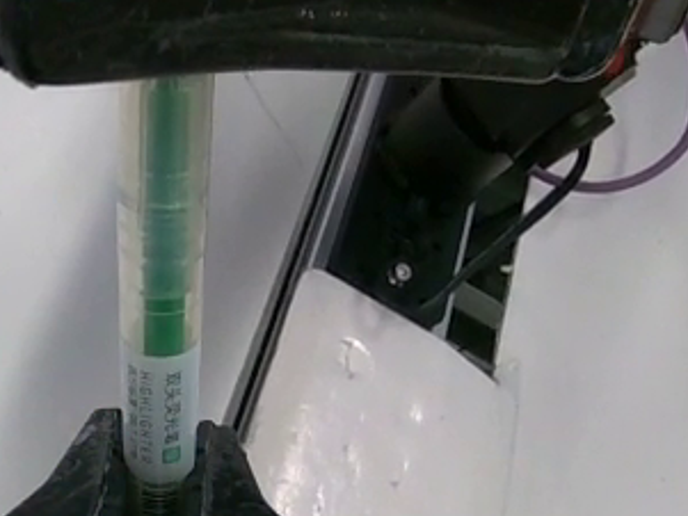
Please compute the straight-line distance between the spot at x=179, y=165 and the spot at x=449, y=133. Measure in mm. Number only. 400
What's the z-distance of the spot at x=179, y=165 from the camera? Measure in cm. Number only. 9.7
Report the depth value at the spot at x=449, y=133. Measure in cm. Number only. 48.7
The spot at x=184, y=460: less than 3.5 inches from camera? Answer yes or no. no
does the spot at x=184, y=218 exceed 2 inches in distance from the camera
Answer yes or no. yes
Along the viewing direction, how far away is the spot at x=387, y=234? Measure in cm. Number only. 50.3
